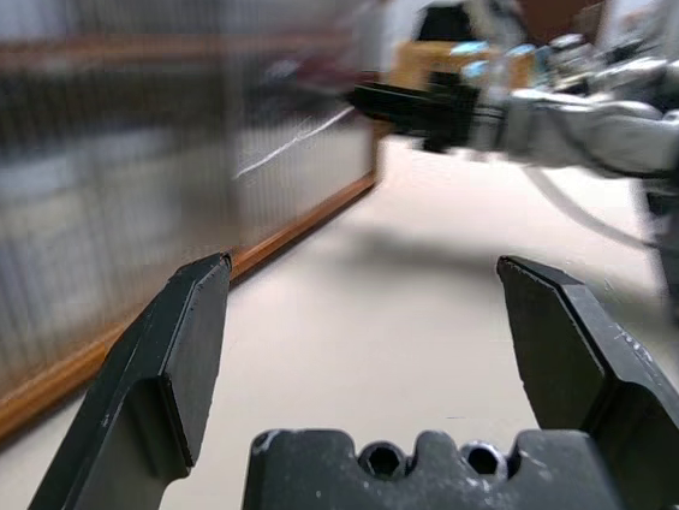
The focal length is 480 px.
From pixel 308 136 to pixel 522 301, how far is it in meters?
0.308

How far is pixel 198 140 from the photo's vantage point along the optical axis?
28.2 cm

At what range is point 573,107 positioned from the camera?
370 mm

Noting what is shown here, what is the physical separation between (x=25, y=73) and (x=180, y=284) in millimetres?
168

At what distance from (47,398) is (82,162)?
0.118m

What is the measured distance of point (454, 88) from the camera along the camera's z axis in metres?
0.399

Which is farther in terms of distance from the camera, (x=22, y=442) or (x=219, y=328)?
(x=22, y=442)

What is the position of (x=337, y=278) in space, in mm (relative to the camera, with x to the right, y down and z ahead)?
(-2, 17, 351)

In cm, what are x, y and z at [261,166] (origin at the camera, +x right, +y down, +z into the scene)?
(-5.6, -6.4, 33.8)

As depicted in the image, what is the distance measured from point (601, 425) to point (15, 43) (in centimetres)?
23.4

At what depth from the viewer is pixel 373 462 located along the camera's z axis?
6.1 centimetres

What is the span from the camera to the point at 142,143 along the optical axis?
0.818ft

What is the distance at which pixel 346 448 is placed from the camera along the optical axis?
0.059 metres

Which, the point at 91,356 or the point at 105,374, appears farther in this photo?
the point at 91,356

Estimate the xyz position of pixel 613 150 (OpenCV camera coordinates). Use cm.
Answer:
(21.4, -8.2, 36.6)

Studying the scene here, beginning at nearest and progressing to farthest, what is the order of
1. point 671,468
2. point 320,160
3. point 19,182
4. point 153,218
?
point 671,468
point 19,182
point 153,218
point 320,160

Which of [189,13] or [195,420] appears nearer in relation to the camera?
[195,420]

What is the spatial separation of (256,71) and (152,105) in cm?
8.7

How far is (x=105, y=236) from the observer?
242 millimetres

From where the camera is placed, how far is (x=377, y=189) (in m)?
0.556

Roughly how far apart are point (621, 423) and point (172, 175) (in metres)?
0.253

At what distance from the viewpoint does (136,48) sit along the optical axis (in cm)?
23.5

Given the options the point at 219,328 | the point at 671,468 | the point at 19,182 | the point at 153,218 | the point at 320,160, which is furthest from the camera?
the point at 320,160
